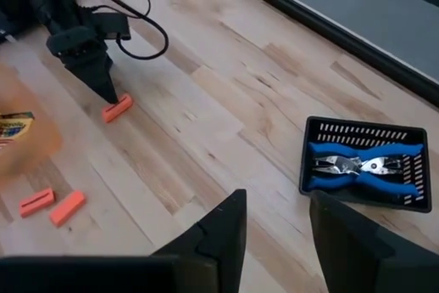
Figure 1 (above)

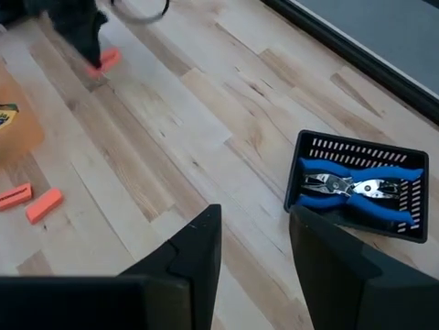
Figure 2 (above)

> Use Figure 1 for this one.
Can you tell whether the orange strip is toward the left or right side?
left
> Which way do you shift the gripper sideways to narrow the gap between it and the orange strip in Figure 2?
left
